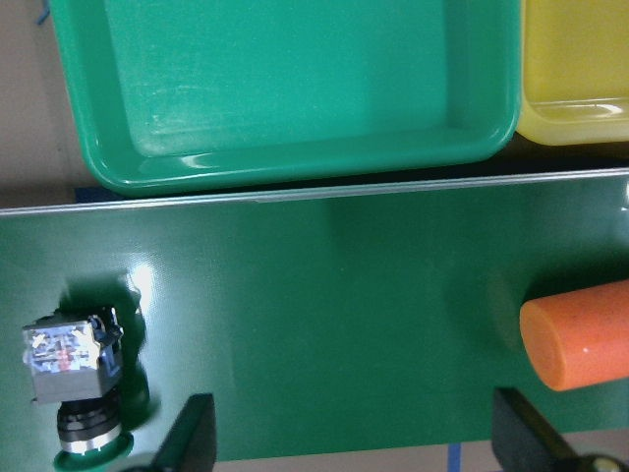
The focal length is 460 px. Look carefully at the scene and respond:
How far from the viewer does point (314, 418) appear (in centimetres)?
25.7

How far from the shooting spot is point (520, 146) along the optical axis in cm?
28.8

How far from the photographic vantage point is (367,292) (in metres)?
0.24

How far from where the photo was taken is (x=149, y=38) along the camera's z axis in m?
0.27

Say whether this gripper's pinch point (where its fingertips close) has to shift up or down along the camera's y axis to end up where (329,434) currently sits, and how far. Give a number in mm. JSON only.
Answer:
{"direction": "down", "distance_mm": 54}

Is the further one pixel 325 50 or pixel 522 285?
pixel 325 50

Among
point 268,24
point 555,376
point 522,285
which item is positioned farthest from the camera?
point 268,24

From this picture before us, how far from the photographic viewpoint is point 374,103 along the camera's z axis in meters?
0.28

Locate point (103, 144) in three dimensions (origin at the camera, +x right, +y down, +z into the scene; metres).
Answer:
(-0.123, -0.053, 0.264)

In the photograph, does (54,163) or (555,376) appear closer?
(555,376)

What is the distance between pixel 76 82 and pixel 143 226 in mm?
95

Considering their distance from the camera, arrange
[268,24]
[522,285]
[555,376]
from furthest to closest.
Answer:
[268,24], [522,285], [555,376]

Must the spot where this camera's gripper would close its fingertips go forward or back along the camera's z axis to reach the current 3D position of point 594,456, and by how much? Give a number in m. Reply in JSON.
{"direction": "back", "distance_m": 0.056}

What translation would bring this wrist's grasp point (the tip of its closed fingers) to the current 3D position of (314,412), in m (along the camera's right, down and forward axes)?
(-0.013, 0.041, 0.096)

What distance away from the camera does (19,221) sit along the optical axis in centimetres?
22.6

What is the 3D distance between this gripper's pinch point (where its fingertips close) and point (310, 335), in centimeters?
8.8

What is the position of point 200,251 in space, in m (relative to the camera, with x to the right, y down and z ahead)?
(-0.060, 0.008, 0.234)

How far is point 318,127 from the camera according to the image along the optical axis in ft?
0.92

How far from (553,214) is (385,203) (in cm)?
8.8

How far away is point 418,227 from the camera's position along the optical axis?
0.772 ft

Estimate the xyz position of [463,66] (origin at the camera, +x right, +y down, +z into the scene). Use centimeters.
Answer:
(8.7, -10.0, 27.0)

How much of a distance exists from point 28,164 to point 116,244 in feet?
0.34

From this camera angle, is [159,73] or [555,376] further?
[159,73]

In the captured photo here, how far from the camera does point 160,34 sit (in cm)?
26.6

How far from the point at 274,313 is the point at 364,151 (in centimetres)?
10.7

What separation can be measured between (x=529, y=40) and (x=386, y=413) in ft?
0.78

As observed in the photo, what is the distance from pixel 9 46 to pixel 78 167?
0.256 feet
